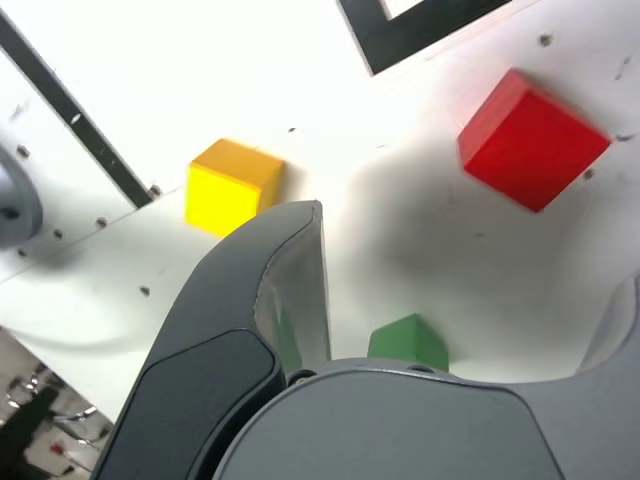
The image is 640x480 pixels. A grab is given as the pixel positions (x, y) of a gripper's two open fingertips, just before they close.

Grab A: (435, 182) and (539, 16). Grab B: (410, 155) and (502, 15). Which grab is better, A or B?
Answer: A

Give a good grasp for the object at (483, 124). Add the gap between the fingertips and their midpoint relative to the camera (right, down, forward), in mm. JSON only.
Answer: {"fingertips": [[506, 200], [537, 47]], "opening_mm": 72, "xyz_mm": [95, -51, 181]}

